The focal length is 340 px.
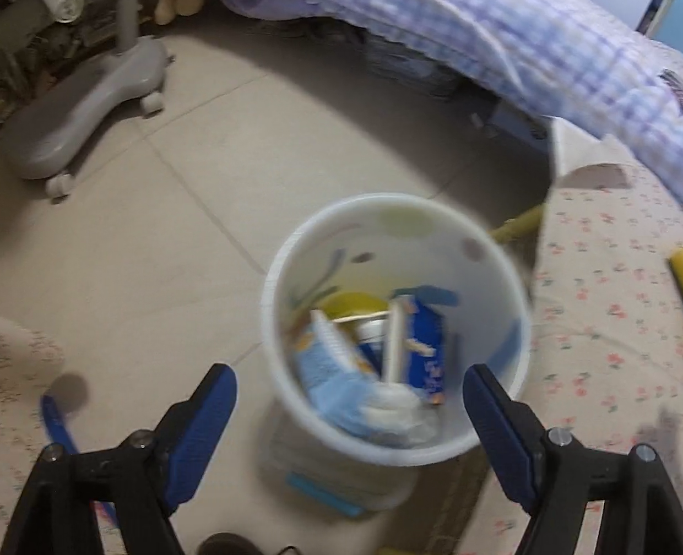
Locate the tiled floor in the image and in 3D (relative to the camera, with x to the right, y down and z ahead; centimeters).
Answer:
(186, 192), at (-30.8, -16.8, 61.2)

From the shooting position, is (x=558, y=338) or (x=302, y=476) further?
(x=302, y=476)

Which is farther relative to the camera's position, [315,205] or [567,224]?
[315,205]

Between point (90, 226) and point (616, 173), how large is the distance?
0.896 m

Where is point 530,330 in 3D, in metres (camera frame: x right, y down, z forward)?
(0.136, 0.038, 0.216)

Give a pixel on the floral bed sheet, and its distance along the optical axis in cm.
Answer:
(611, 341), 20.2 cm

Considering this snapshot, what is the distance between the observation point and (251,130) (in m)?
0.703

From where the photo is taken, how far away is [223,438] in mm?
431

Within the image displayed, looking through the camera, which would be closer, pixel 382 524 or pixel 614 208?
pixel 614 208

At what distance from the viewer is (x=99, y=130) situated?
686mm

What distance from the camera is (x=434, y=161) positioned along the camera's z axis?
714mm

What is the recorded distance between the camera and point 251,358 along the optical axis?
48.9 centimetres

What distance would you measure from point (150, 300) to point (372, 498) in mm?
454

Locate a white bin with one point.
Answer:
(397,328)

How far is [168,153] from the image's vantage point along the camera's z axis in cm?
65.7

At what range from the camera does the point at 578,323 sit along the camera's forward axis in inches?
8.32

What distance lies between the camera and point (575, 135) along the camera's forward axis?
1.084 feet

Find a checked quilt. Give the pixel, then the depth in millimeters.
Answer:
[500,29], 400 millimeters

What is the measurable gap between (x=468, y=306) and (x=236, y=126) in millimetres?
670

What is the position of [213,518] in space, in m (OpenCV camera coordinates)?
(-0.187, 0.348, 0.374)

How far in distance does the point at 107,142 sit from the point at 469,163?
0.907 meters
